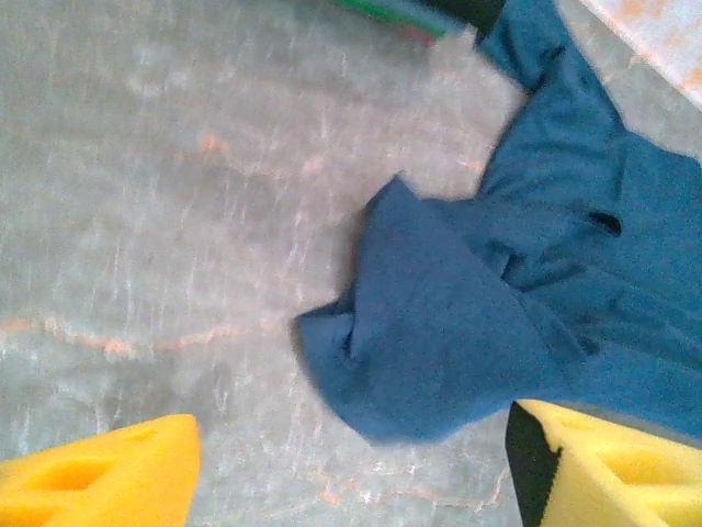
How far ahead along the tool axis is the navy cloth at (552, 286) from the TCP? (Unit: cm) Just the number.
27.5
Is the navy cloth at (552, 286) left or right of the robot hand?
right
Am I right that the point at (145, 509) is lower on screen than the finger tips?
yes
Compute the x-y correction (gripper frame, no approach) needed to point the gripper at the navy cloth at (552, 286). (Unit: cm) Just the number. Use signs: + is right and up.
18.2, -11.5
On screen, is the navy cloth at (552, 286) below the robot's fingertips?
no
